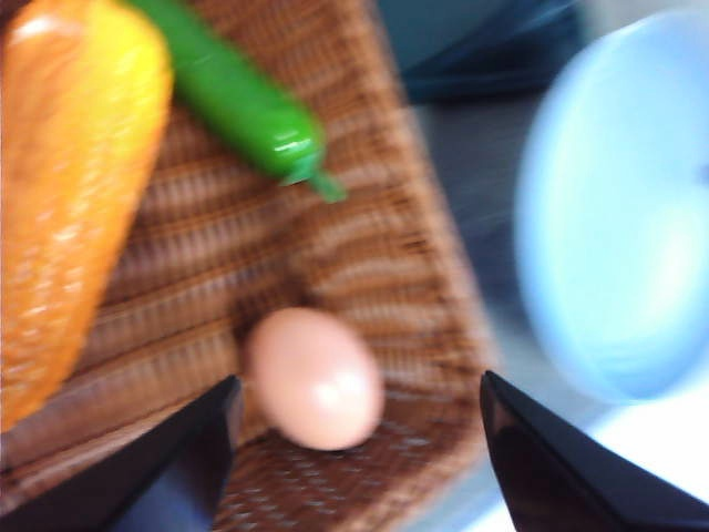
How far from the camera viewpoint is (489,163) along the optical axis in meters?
0.299

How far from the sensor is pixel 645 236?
1.087 feet

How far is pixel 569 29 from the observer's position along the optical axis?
1.155 feet

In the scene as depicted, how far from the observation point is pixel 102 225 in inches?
5.96

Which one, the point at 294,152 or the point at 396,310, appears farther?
the point at 396,310

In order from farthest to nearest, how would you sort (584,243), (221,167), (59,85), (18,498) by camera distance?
(584,243), (221,167), (18,498), (59,85)

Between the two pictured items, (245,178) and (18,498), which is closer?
(18,498)

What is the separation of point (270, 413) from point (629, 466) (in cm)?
13.6

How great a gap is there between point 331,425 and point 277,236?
0.086 m

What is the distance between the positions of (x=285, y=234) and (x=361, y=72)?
76mm

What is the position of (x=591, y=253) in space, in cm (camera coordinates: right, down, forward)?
(13.8, -0.7, 31.4)

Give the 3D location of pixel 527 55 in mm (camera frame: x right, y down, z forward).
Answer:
(103, -135, 326)

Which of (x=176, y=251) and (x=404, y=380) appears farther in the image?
(x=404, y=380)

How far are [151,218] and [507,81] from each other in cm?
22.9

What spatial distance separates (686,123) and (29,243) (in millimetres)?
361

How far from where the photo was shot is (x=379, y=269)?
0.702 feet

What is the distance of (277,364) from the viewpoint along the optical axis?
187 mm

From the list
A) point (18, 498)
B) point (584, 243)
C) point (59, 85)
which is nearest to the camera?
point (59, 85)

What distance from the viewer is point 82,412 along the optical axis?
0.180 metres

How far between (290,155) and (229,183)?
40 mm

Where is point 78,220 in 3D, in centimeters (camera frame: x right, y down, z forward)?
(-8.3, -1.3, 14.5)

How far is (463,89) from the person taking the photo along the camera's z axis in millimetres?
297

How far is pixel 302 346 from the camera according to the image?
0.189 meters
